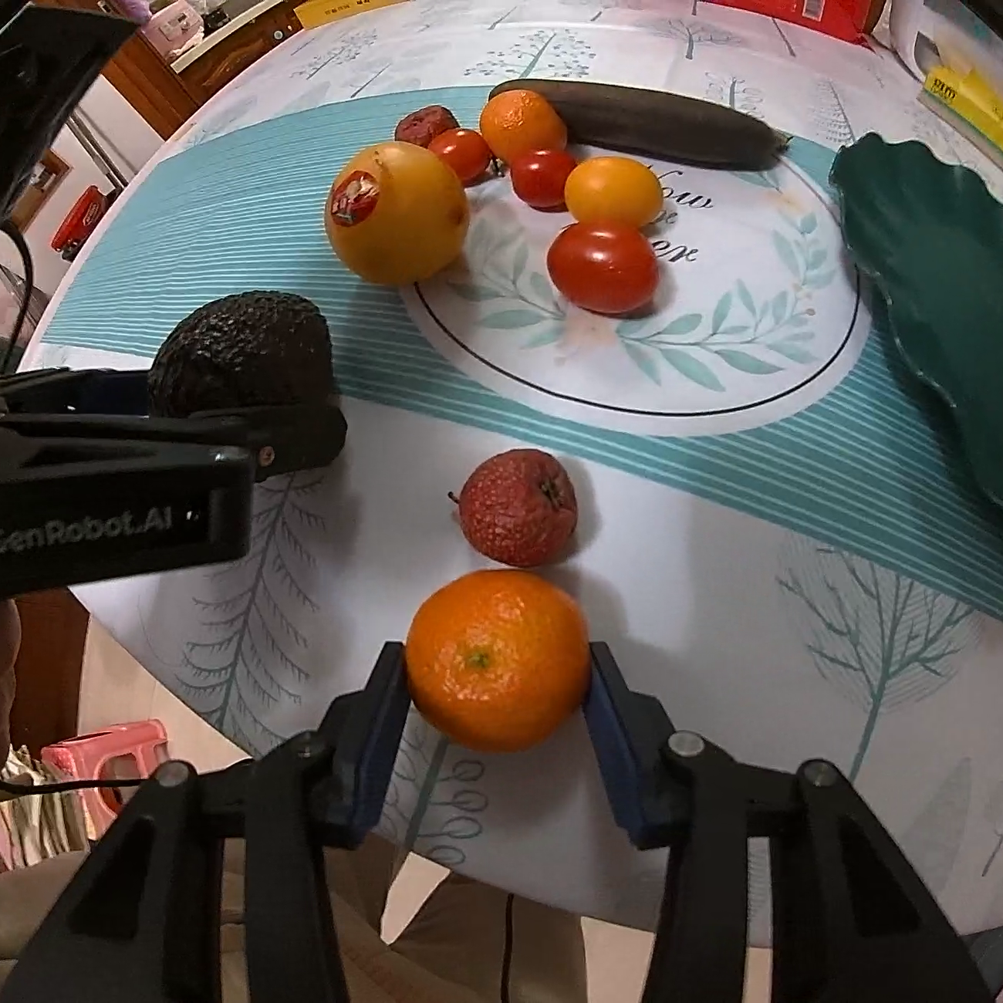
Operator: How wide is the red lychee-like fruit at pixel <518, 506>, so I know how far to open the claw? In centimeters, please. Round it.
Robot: 3 cm.
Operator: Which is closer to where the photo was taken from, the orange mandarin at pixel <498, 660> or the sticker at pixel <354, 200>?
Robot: The orange mandarin.
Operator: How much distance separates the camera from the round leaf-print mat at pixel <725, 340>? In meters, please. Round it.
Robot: 0.14 m.
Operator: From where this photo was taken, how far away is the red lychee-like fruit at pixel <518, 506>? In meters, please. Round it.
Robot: 0.11 m.
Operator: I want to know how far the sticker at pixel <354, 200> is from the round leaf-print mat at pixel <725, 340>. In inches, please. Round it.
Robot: 5 in.
